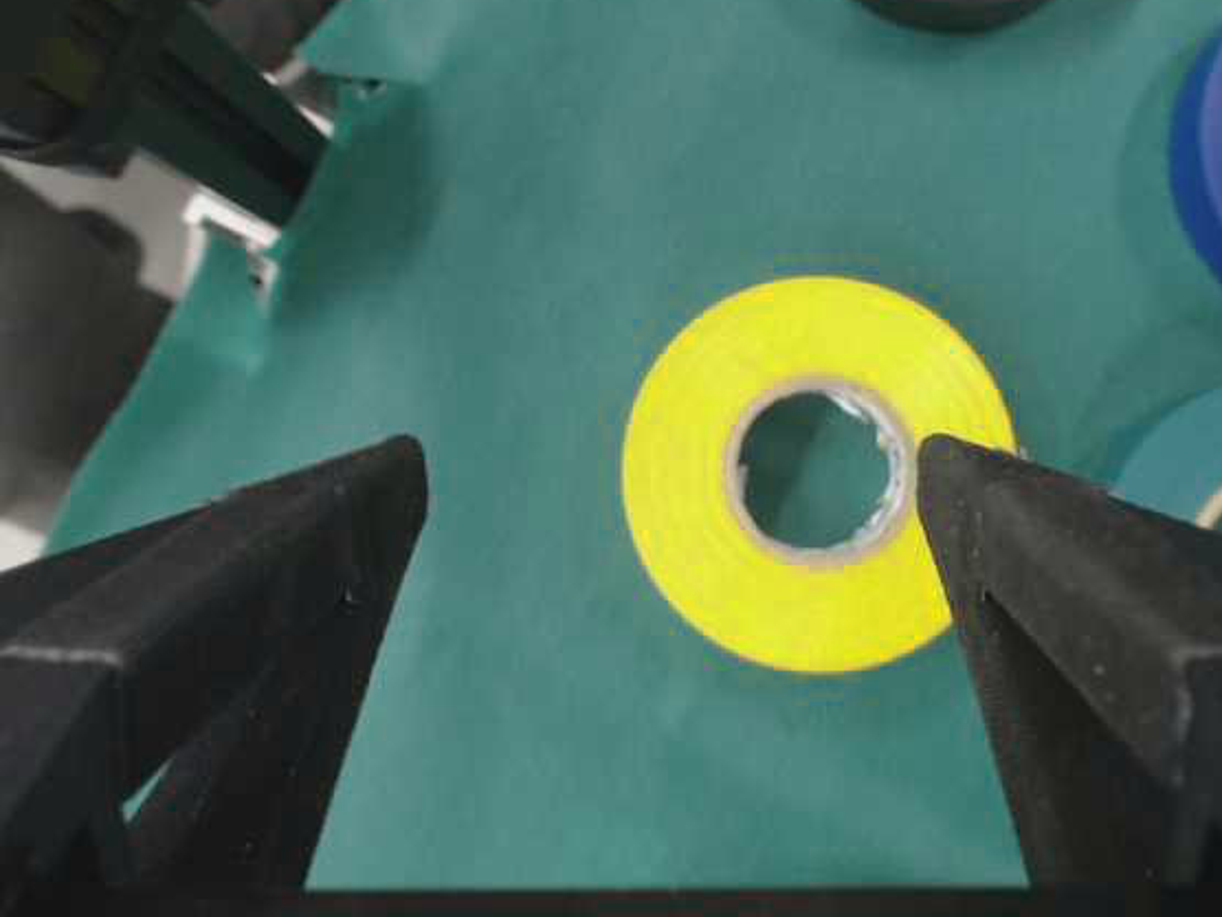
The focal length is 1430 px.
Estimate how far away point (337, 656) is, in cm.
13.0
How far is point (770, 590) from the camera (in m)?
0.262
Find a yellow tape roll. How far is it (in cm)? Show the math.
Pixel: (847, 608)
Edges: (740, 654), (875, 286)
Apparent size = √((875 − 740)² + (654 − 286)²) = 392 px
True size ≈ 7.2 cm
Depth = focal length × true size / apparent size = 1430 × 7.2 / 392 = 26.3 cm
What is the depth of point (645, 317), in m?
0.281
